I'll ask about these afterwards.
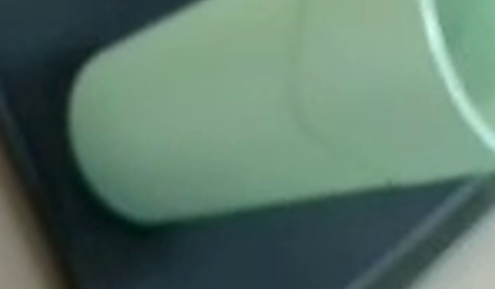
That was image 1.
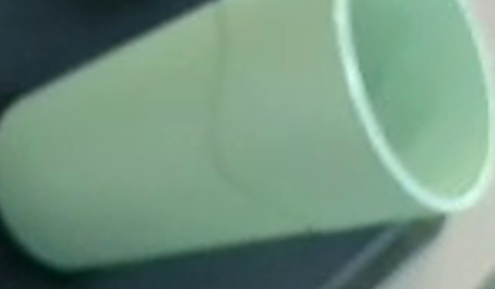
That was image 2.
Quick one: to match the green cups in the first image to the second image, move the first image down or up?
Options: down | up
down
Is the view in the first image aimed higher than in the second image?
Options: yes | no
no
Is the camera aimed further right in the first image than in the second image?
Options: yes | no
no
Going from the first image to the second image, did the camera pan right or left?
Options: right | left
right
